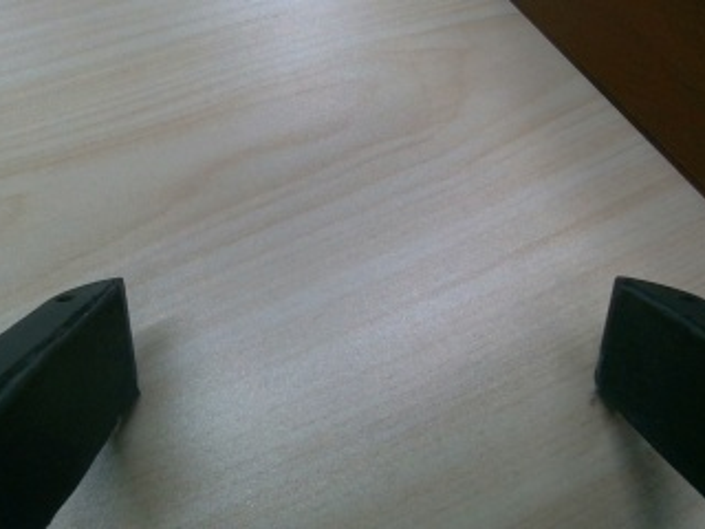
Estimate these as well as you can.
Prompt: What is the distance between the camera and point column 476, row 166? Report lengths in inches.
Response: 5.0in

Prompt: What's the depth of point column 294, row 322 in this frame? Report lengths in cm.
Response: 10.6cm

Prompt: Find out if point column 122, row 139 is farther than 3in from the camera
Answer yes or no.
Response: yes

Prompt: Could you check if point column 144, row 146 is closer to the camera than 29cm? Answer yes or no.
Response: yes

